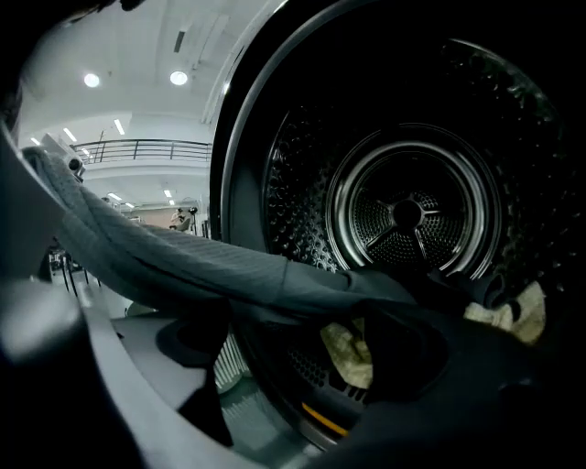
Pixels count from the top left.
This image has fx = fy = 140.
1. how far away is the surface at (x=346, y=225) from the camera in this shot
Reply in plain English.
The surface at (x=346, y=225) sits about 52.3 cm away.
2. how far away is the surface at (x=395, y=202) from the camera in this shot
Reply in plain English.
The surface at (x=395, y=202) sits about 39.4 cm away.
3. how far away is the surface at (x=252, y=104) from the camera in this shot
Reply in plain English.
The surface at (x=252, y=104) sits about 11.7 cm away.
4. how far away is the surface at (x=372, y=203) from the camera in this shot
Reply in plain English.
The surface at (x=372, y=203) sits about 45.3 cm away.
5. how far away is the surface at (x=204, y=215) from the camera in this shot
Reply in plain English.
The surface at (x=204, y=215) sits about 374.6 cm away.
